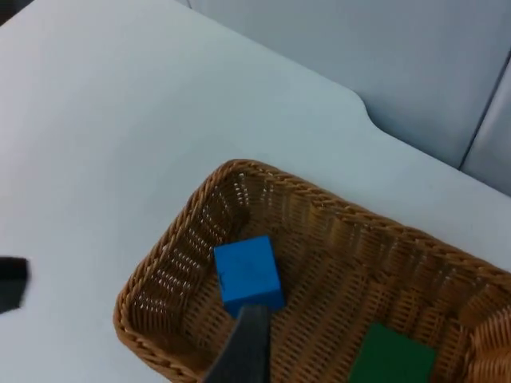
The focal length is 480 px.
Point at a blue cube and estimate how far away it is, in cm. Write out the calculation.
Pixel: (247, 272)
Endpoints: (218, 282), (277, 271)
Apparent size = sqrt((277 - 218)^2 + (282 - 271)^2) = 60 px
Actual size ≈ 4.9 cm
Depth = focal length * actual size / apparent size = 480 * 4.9 / 60 = 39.2 cm
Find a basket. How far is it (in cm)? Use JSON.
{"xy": [168, 244], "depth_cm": 41.7}
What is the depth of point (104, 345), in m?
0.448
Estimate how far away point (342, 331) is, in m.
0.416
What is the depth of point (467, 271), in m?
0.376
